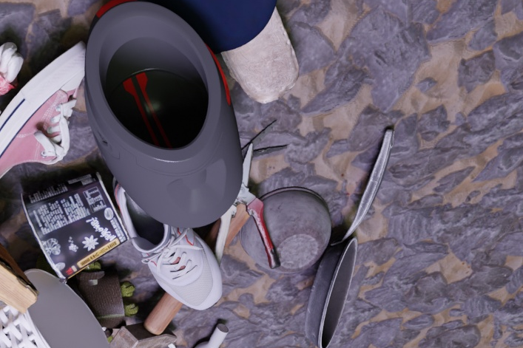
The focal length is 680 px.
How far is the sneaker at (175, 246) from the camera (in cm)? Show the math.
Edges: (114, 181), (217, 301)
True size across the line of sight: about 21.3 cm
Apparent size = sqrt((217 - 114)^2 + (301 - 181)^2) = 158 px
Depth = focal length * true size / apparent size = 680 * 21.3 / 158 = 91.7 cm
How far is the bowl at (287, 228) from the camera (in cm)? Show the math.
Edges: (238, 234), (331, 234)
True size across the line of sight: about 14.1 cm
Apparent size = 331 - 238 = 93 px
Depth = focal length * true size / apparent size = 680 * 14.1 / 93 = 103.1 cm
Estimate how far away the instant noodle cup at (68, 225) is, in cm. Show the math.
Edges: (48, 186), (87, 266)
True size across the line of sight: about 12.1 cm
Apparent size = sqrt((87 - 48)^2 + (266 - 186)^2) = 89 px
Depth = focal length * true size / apparent size = 680 * 12.1 / 89 = 92.4 cm
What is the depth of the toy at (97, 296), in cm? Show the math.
Edges: (36, 259), (112, 337)
True size across the line of sight: about 16.7 cm
Apparent size = sqrt((112 - 36)^2 + (337 - 259)^2) = 109 px
Depth = focal length * true size / apparent size = 680 * 16.7 / 109 = 104.2 cm
